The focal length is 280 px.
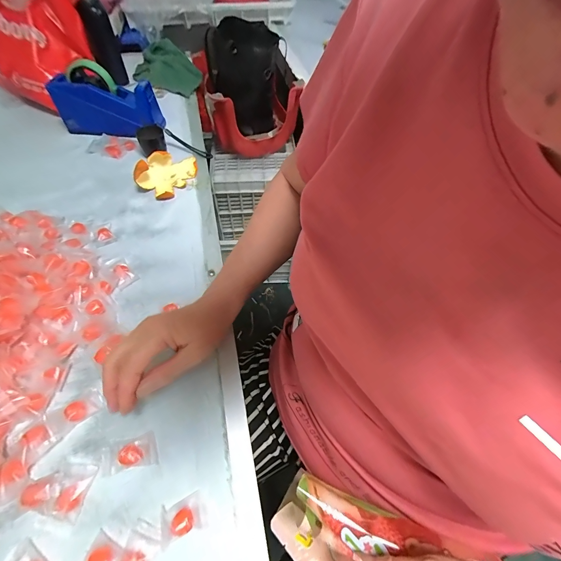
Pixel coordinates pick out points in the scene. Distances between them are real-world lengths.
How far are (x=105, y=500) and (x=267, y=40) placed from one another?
0.991 m

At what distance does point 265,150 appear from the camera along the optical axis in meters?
0.852

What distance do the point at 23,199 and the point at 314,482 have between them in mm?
656

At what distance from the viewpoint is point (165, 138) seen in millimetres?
609

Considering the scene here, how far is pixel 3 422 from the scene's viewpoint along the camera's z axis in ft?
0.973

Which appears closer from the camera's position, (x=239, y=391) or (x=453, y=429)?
(x=453, y=429)

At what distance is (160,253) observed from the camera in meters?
0.467

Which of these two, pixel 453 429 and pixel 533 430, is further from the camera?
pixel 453 429

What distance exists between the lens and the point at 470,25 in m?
0.138

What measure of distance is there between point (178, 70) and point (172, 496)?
1.018 metres

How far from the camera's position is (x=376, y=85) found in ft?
0.575

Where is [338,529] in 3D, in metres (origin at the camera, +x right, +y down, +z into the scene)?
(0.052, 0.225, 0.253)

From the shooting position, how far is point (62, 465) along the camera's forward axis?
11.42 inches

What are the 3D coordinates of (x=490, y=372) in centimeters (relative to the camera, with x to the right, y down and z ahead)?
(11.6, 5.1, 15.7)

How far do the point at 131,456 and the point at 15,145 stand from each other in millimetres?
681

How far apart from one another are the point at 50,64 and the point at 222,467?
2.965ft

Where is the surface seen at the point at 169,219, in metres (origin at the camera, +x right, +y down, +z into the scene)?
(-0.199, -0.109, 0.508)

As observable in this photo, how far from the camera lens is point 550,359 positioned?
143 mm

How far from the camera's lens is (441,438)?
17.5 cm

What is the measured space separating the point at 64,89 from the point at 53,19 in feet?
0.695

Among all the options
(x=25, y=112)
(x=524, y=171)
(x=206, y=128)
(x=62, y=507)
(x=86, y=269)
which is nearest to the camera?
(x=524, y=171)

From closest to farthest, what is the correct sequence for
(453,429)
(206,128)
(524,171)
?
1. (524,171)
2. (453,429)
3. (206,128)

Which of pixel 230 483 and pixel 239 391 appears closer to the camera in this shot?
pixel 230 483
